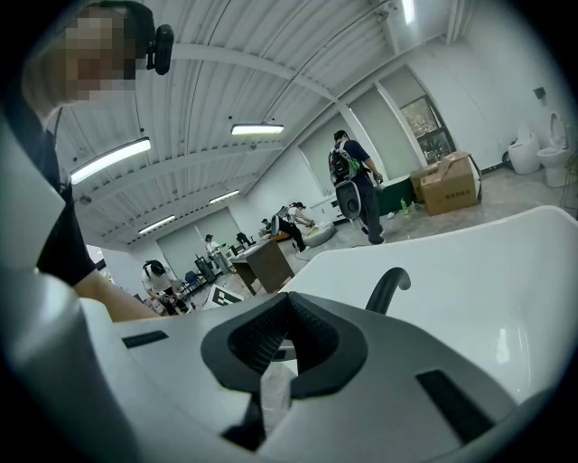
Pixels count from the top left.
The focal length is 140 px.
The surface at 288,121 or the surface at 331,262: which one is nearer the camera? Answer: surface at 331,262
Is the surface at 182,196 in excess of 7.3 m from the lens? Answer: No
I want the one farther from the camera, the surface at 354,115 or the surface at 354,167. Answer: surface at 354,115
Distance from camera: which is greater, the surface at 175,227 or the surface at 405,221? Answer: surface at 175,227
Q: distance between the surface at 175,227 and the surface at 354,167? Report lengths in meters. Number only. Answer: 4.94
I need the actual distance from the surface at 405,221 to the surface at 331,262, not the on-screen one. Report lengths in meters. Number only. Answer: 1.67
